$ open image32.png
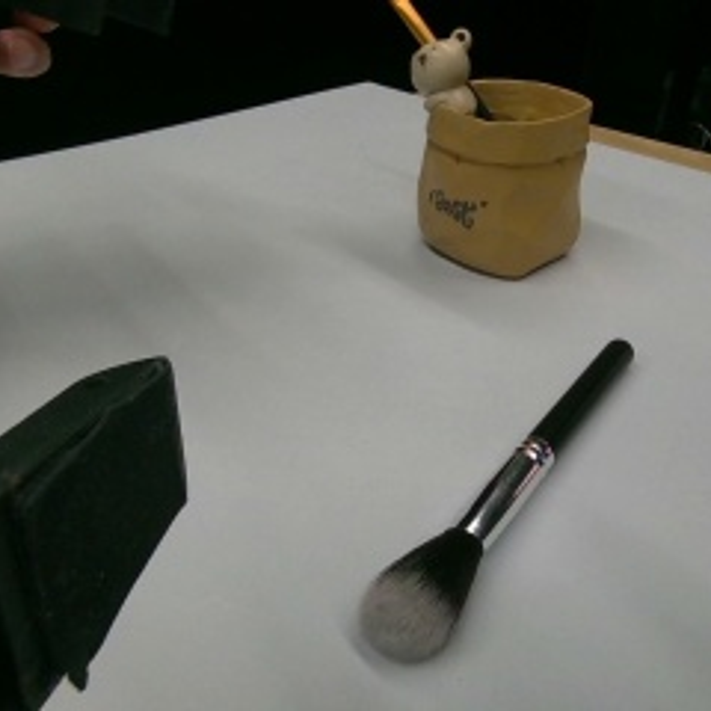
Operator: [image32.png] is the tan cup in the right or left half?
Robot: right
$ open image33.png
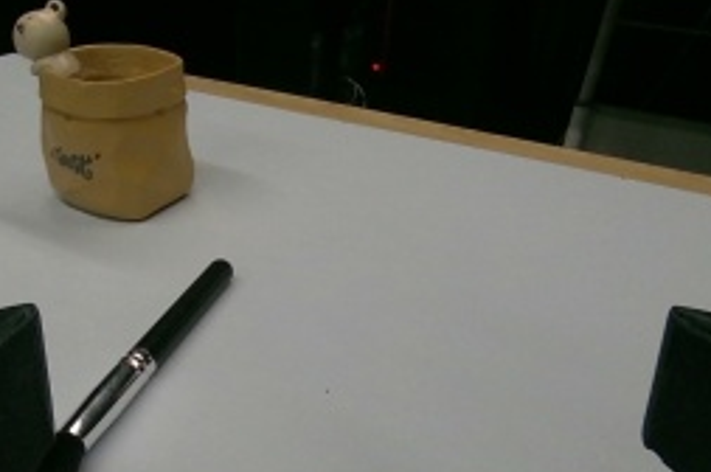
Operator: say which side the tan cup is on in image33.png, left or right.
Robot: left
